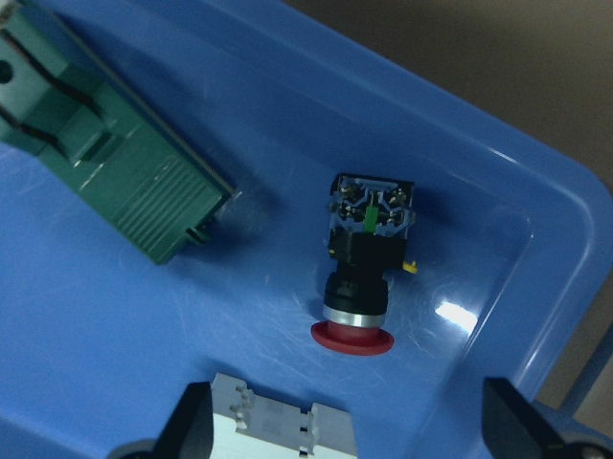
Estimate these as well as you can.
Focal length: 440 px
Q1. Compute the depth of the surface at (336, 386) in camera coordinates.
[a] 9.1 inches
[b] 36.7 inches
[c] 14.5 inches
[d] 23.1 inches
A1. a

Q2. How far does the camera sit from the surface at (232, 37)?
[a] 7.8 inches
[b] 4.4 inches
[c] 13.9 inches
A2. a

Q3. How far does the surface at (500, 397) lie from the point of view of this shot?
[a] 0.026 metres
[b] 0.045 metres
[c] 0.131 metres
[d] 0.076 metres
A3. c

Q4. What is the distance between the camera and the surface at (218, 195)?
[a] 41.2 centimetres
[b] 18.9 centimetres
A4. b

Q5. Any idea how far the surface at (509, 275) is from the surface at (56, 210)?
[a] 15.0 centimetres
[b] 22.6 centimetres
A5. b

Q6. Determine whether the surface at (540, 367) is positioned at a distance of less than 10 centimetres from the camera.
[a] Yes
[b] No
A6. b

